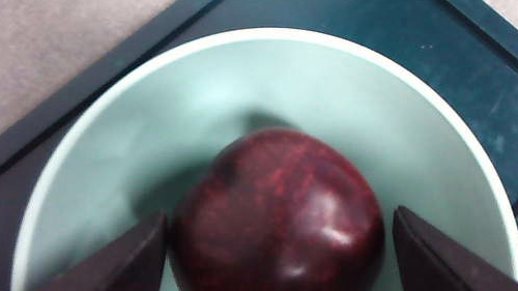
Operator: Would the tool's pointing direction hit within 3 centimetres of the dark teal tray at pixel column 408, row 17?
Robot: no
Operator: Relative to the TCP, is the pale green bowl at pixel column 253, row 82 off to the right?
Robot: no
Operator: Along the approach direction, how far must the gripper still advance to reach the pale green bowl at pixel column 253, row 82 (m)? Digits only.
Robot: 0.039
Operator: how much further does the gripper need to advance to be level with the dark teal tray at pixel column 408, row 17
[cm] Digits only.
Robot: 10.2
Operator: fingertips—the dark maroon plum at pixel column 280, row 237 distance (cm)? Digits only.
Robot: 2.0
